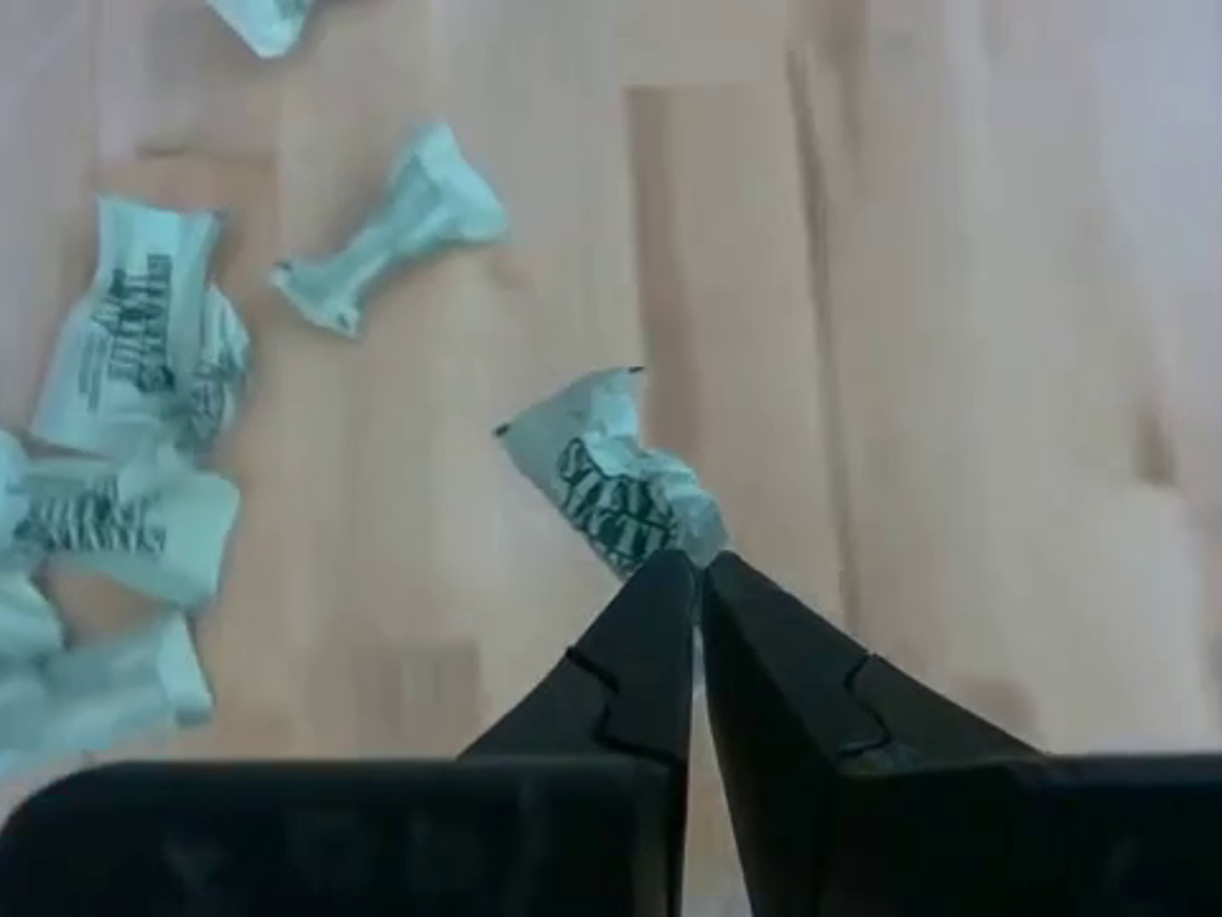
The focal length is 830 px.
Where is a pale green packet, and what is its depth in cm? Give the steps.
Position in the image: (439, 212)
Opposite edges: (311, 321), (474, 171)
Apparent span = √((474 - 311)² + (321 - 171)²) = 222 px
Real span ≈ 5.2 cm
Distance = focal length · real span / apparent span = 830 · 5.2 / 222 = 19.4 cm
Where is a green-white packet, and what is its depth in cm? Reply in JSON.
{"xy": [47, 508], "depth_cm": 18.5}
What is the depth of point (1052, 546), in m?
0.202
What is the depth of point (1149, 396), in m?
0.208
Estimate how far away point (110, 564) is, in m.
0.186
